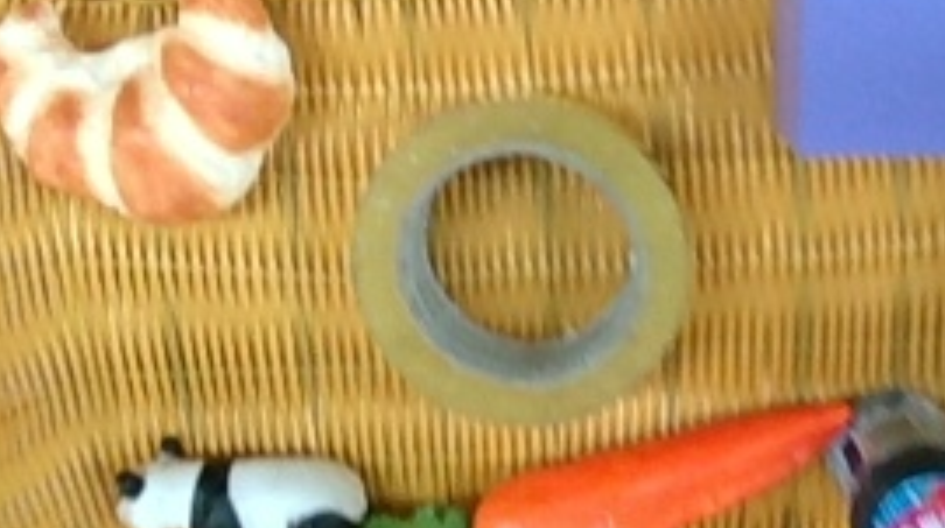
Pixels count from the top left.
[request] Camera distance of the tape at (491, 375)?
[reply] roughly 46.2 centimeters
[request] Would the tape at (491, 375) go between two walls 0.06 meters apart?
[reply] no
